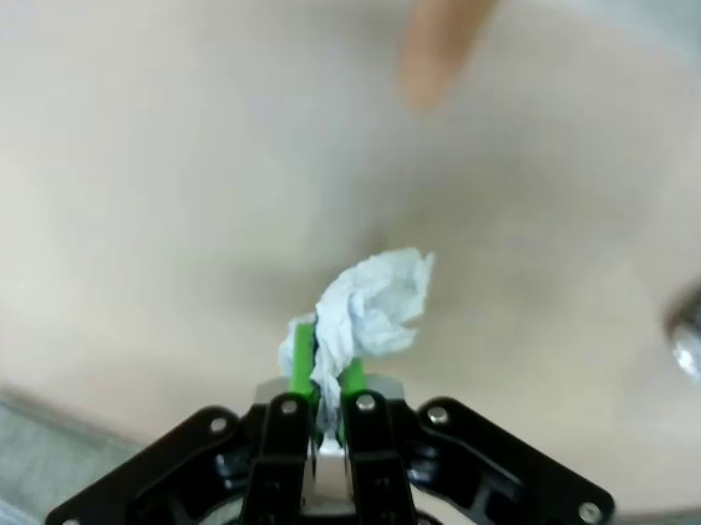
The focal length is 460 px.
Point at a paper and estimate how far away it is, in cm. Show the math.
Pixel: (364, 310)
Endpoints: (311, 377), (420, 254)
Apparent size = sqrt((420 - 311)^2 + (377 - 254)^2) = 164 px
Physical size: about 4.9 cm
Depth = focal length * physical size / apparent size = 460 * 4.9 / 164 = 13.7 cm
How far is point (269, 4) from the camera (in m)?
0.166
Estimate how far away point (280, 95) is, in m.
0.176
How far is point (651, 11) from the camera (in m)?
0.786
